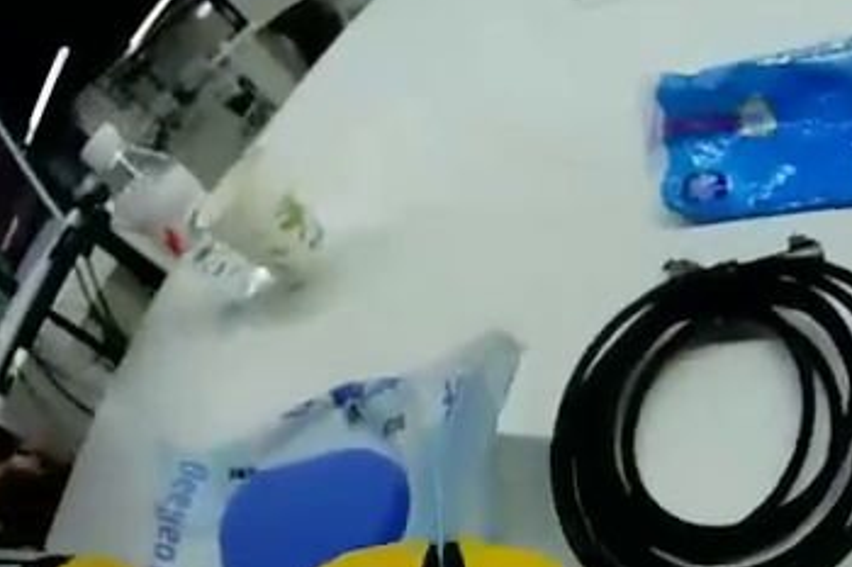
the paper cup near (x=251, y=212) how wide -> 5.2 cm
